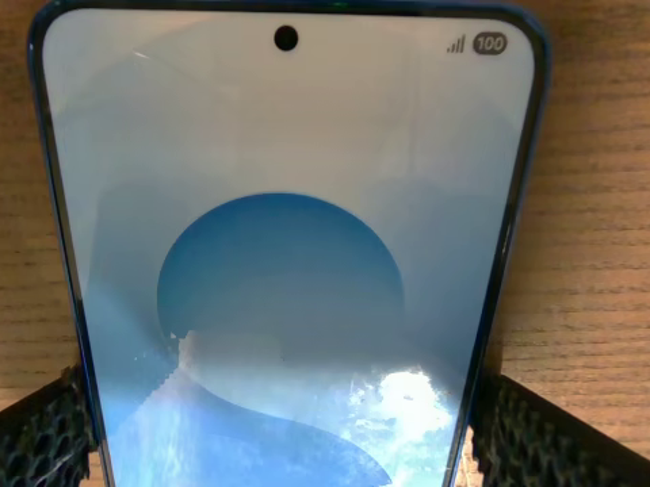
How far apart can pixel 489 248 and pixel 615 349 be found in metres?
0.044

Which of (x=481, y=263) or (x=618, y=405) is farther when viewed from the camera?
(x=618, y=405)

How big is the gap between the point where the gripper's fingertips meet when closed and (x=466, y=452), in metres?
0.044

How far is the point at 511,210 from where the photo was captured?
0.073m

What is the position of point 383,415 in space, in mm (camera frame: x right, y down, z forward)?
(11, 34, 88)

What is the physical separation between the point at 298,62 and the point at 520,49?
3.1cm

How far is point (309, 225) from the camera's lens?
0.237 feet

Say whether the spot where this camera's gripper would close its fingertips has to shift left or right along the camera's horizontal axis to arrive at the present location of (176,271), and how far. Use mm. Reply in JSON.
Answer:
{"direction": "left", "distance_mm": 17}

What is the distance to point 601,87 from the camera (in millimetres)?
75

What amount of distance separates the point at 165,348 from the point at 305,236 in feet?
0.113

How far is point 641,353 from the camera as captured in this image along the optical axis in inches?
3.81

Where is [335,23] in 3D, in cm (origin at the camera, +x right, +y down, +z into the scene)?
(0.1, -3.1, 6.1)

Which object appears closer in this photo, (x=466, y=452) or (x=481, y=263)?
(x=481, y=263)

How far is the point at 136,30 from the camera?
59mm

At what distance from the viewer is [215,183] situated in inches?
2.69

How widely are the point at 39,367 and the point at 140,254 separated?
0.041 meters

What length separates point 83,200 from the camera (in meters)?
0.068

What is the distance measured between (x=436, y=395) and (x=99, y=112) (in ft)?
0.255

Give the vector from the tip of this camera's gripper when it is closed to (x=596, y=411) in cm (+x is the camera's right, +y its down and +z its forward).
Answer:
(6.9, 0.4, 0.7)

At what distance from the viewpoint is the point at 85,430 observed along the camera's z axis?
0.296ft

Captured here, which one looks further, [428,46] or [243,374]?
[243,374]

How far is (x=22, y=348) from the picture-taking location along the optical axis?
0.282 ft

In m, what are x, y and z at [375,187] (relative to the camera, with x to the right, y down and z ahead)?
(0.008, -0.009, 0.070)
